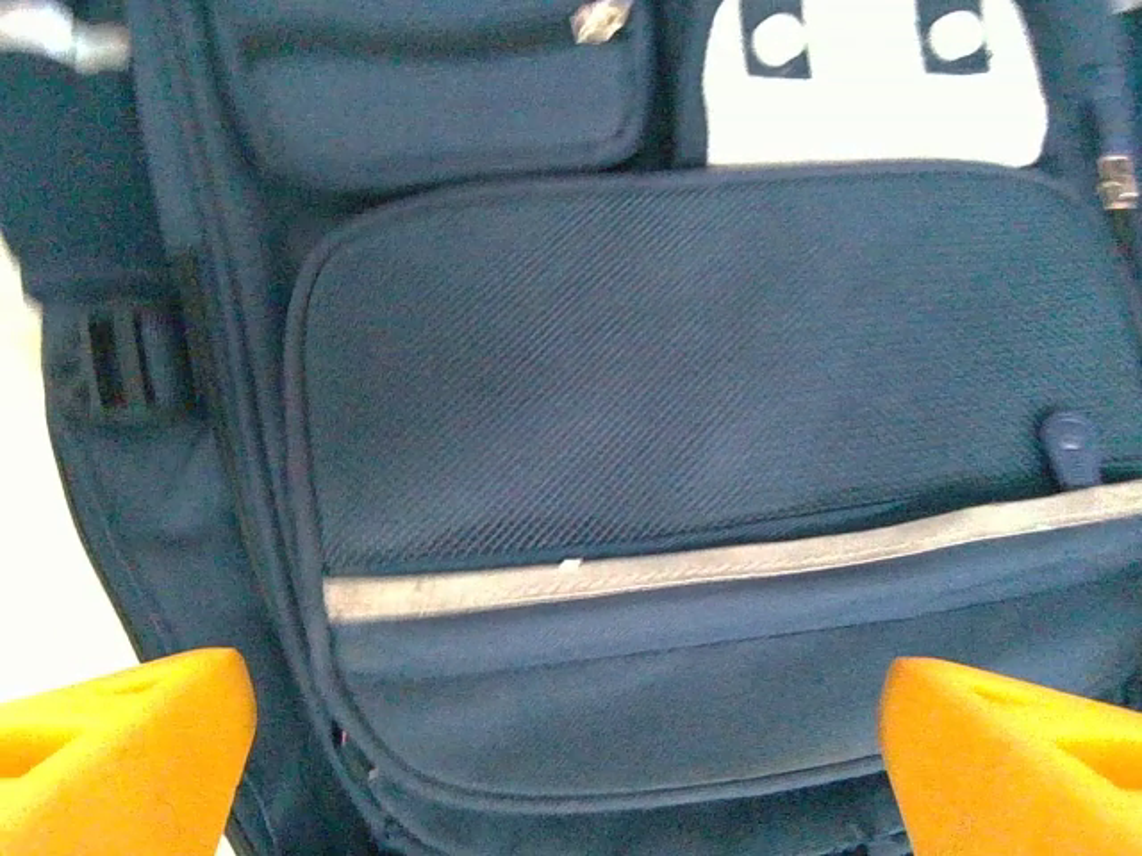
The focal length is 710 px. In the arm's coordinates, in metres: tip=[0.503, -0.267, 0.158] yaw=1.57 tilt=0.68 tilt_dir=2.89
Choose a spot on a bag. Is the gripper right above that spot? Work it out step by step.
Bag: pixel (568, 477)
Spot straight below the gripper: (502, 640)
Gap right in the picture: about 0.015 m
Gap up in the picture: about 0.039 m
Picture right, in the arm's axes = (cos(yaw), sin(yaw)) = (cos(1.57), sin(1.57)) = (0.001, 1.000)
Picture up, in the arm's axes = (-sin(yaw), cos(yaw)) = (-1.000, 0.001)
Move = gap right * picture right + gap up * picture up = 0.015 * (0.001, 1.000) + 0.039 * (-1.000, 0.001) = (-0.039, 0.015) m
Goal = tip + move = (0.503, -0.267) + (-0.039, 0.015) = (0.464, -0.252) m
Distance to move = sqrt((-0.039)^2 + 0.015^2) = 0.042 m
Lined up (within 0.02 m)? 0.042 >= 0.02, so no
